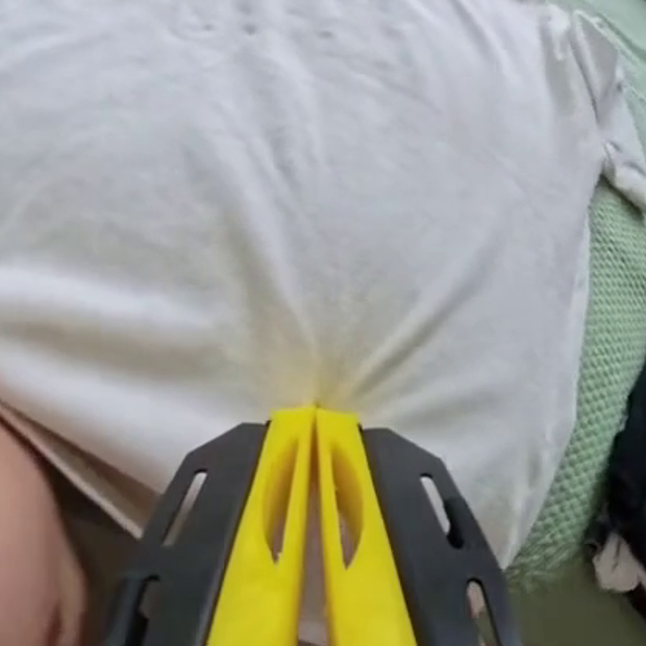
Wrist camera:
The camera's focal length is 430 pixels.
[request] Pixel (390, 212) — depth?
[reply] 18.8 cm
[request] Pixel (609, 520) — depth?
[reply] 18.0 cm
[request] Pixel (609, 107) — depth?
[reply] 32.0 cm
